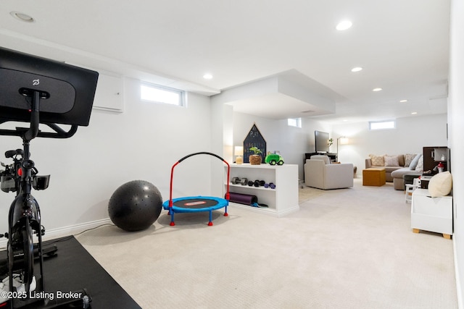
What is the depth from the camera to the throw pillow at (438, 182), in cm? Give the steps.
Edge pixels: (440, 172), (440, 197)
True size across the line of sight ≈ 29.6 cm
Apparent size = 197 - 172 = 25 px
Focal length ≈ 230 px
Depth = focal length * true size / apparent size = 230 * 29.6 / 25 = 272.3 cm
